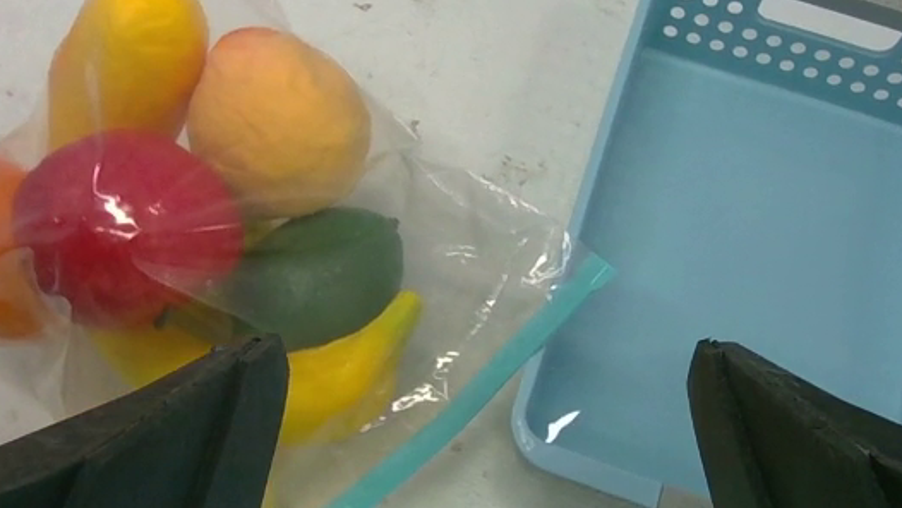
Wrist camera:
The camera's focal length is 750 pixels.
If the robot shifts sideways to the camera's left, does it go toward or away from the blue basket at <806, 199>? Return JSON.
Answer:
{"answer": "away from"}
Suppose the image is cut in two down the middle and only the right piece is saved. Is the red apple in the saved piece? Return JSON.
Answer:
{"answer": "no"}
After spinning the image a full circle, would the red apple lie left or right of centre? Return JSON.
Answer:
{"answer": "left"}
